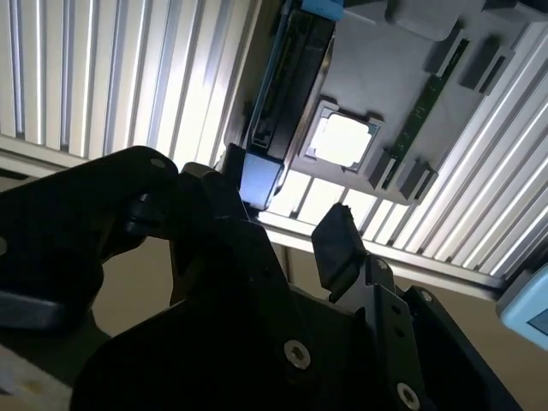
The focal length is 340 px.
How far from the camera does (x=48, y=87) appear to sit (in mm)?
304

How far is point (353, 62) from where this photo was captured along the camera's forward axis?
0.936ft

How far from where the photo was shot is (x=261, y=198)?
0.588 feet

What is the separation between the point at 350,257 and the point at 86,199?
0.089 m

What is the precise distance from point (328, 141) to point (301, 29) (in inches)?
6.83

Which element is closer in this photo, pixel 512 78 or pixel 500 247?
pixel 512 78

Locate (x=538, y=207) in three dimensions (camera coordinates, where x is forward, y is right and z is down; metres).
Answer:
(0.362, 0.286, 0.004)

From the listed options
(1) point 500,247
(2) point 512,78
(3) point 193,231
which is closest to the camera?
(3) point 193,231

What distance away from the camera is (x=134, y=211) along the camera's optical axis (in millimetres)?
94

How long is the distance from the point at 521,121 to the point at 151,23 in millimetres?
342

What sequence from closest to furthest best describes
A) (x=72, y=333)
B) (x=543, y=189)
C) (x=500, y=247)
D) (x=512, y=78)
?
(x=72, y=333) < (x=512, y=78) < (x=543, y=189) < (x=500, y=247)

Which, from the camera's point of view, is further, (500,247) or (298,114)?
(500,247)

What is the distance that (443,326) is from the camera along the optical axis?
10.1 centimetres

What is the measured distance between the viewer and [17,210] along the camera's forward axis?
0.227ft

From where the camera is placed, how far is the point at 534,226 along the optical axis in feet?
1.227

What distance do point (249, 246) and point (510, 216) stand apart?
0.386 metres

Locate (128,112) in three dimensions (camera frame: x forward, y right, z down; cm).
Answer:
(31.5, -13.5, -8.5)

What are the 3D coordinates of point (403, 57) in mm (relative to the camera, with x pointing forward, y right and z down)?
(282, 110, -123)

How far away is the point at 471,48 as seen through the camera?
0.901 feet

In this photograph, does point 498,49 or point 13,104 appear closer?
point 498,49

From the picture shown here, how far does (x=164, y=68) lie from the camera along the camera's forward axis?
0.968ft

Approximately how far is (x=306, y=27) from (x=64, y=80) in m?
0.260

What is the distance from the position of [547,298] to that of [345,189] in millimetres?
261
